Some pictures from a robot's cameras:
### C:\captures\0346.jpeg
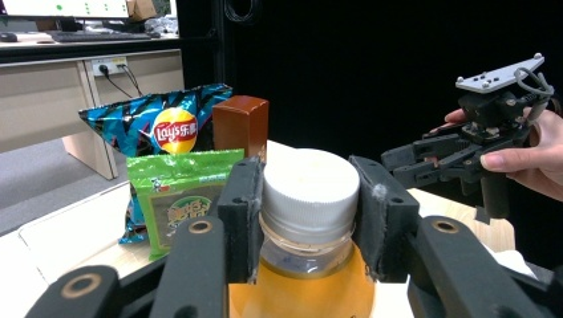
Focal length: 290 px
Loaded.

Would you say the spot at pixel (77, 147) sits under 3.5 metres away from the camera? Yes
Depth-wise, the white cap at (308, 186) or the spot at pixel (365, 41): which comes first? The white cap at (308, 186)
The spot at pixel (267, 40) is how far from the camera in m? Around 1.301 metres
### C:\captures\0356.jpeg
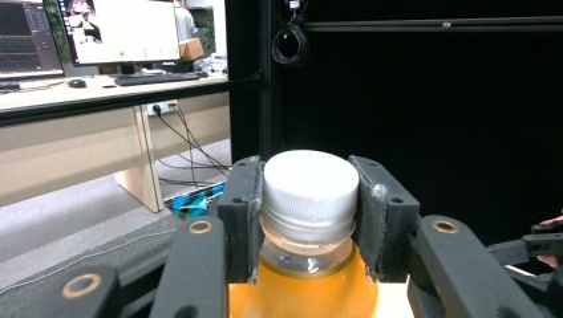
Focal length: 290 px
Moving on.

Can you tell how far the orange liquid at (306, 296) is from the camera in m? Around 0.085 metres
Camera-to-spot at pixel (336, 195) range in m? Around 0.081 metres
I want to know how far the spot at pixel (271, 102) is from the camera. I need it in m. Around 1.414 metres
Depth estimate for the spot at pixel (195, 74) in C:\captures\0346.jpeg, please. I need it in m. Around 1.395 metres
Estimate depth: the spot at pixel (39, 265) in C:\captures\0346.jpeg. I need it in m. Around 0.355 metres
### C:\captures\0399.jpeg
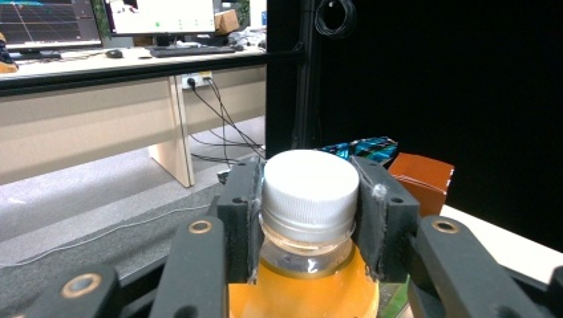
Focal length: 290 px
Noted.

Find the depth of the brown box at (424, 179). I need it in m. Around 0.233 metres
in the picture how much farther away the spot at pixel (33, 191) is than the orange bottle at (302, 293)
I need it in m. Around 1.508 metres
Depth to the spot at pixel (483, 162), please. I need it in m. Around 0.997 metres
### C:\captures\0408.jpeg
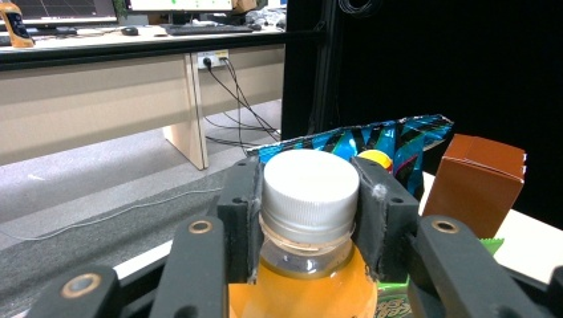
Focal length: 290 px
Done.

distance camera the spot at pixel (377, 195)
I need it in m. Around 0.080 metres
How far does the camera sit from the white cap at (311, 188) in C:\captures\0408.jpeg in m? Around 0.083 metres
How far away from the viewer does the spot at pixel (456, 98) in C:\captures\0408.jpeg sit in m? Around 1.013 metres
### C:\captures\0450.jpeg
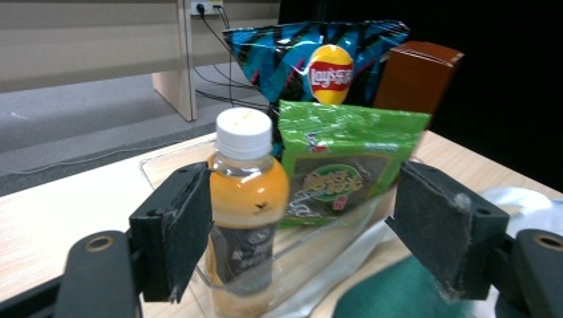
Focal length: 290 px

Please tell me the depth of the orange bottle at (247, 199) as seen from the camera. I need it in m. Around 0.161 metres
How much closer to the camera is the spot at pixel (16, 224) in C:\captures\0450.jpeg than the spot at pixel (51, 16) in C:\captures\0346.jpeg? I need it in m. 1.150 metres
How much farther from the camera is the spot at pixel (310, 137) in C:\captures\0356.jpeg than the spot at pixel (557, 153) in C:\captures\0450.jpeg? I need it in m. 0.537 metres
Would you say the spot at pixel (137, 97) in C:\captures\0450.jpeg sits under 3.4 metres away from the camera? Yes
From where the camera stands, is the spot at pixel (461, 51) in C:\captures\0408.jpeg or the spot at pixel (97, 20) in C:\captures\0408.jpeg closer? The spot at pixel (461, 51) in C:\captures\0408.jpeg
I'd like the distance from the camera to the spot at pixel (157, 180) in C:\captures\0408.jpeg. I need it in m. Around 1.582 metres
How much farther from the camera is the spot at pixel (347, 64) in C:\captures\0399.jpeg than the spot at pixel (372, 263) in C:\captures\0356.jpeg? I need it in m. 1.167 metres
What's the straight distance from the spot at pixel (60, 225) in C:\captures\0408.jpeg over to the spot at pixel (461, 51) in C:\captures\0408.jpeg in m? Around 1.742 metres
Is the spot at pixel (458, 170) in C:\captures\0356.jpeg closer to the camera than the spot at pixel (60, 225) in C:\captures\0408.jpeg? Yes
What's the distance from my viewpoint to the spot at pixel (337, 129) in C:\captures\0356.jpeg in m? Around 1.311 metres
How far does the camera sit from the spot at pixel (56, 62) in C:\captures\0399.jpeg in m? Around 1.224 metres
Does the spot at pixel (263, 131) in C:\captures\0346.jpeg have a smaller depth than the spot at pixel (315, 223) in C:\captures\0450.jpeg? No
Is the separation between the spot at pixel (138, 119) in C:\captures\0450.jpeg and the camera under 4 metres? Yes
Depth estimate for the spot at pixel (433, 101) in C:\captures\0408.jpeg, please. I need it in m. Around 1.070 metres
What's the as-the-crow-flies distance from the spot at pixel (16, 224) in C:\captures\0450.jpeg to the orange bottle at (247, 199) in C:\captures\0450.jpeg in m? Around 0.277 metres
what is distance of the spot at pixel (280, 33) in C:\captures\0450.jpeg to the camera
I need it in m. Around 0.251 metres
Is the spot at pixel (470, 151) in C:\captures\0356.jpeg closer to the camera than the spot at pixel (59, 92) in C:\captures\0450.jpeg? Yes
